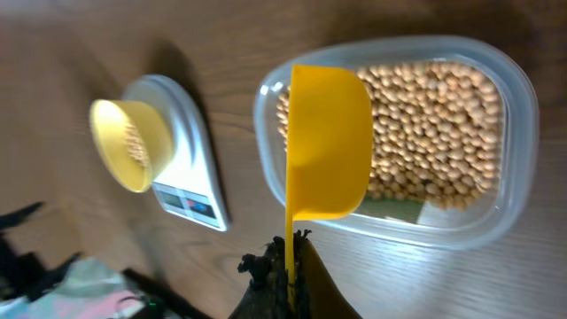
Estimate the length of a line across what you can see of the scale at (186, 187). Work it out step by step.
Actual size ≈ 22.2 cm
Edge pixels: (151, 74), (201, 224)
Size in pixels = sqrt((201 - 151)^2 + (224 - 74)^2) = 158 px
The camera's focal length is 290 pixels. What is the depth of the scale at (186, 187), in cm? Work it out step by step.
Distance = focal length * actual size / size in pixels = 290 * 22.2 / 158 = 40.7 cm
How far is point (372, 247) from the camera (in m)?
0.285
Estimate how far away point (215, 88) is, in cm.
33.6
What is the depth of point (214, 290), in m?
0.523
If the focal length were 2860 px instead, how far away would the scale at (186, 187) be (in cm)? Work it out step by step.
Distance = focal length * actual size / size in pixels = 2860 * 22.2 / 158 = 401.8 cm
